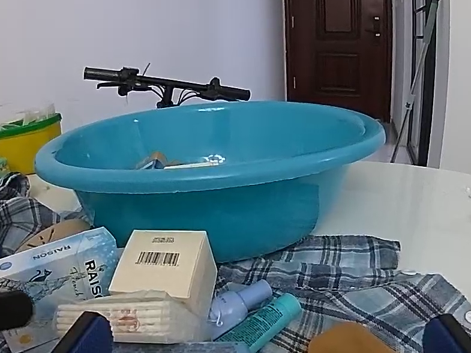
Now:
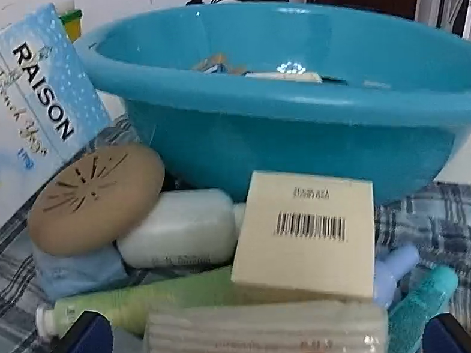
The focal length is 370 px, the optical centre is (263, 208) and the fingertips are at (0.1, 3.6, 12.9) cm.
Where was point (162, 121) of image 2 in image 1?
[97, 204]
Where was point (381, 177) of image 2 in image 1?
[254, 231]
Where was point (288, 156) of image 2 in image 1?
[173, 220]
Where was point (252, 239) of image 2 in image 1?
[123, 268]
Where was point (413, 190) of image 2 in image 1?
[291, 242]
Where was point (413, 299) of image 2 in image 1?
[255, 317]
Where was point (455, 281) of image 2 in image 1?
[296, 304]
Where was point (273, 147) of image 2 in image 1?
[161, 215]
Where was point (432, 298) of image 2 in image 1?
[269, 314]
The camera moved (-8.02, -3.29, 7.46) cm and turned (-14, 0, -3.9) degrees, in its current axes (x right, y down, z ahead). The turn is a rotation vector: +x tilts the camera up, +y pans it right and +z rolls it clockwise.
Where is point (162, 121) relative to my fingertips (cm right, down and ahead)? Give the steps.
In image 1: (97, 204)
Lens distortion: too large to triangulate
Estimated depth ≈ 18.3 cm
Right of the camera ≈ -5.3 cm
Down from the camera ≈ -4.5 cm
Offset = (right, down, depth) − fingertips = (-5.3, -4.5, 18.3) − (0.1, 3.6, 12.9) = (-5.4, -8.1, 5.4) cm
Between the fingers? no
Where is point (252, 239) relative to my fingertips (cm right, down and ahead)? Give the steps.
In image 1: (123, 268)
Lens distortion: too large to triangulate
Estimated depth ≈ 13.5 cm
Right of the camera = (x − centre x) × depth / focal length = (252 − 263) × 13.5 / 370 = -0.4 cm
Down from the camera = (y − centre y) × depth / focal length = (239 − 208) × 13.5 / 370 = 1.1 cm
Offset = (right, down, depth) − fingertips = (-0.4, 1.1, 13.5) − (0.1, 3.6, 12.9) = (-0.5, -2.5, 0.6) cm
Between the fingers? no
